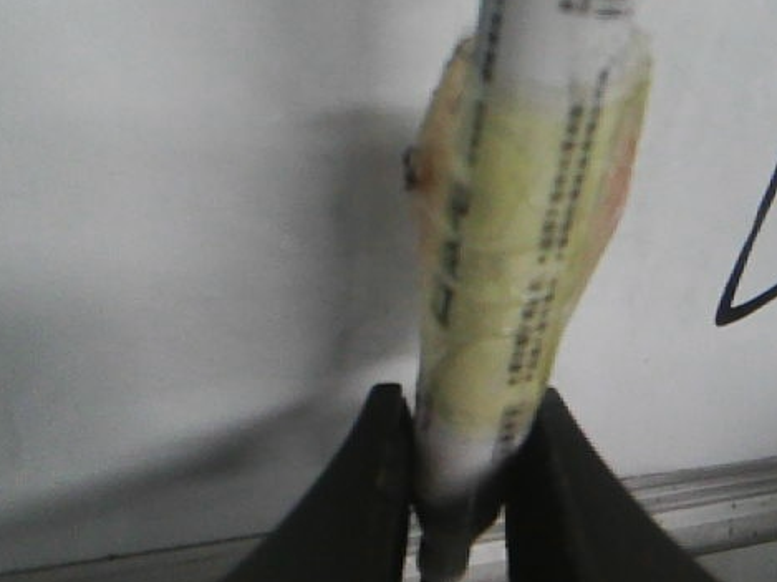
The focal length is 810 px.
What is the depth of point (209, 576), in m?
0.14
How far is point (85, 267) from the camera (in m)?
0.12
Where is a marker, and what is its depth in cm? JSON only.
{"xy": [522, 160], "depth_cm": 7.9}
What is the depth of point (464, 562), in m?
0.12
